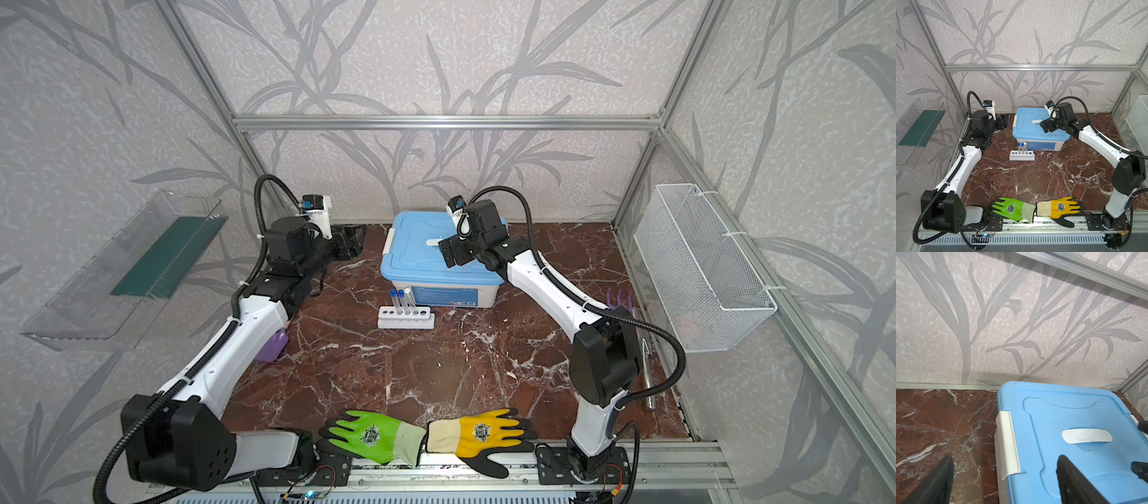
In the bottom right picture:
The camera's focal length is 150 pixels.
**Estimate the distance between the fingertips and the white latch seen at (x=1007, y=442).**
about 0.143 metres

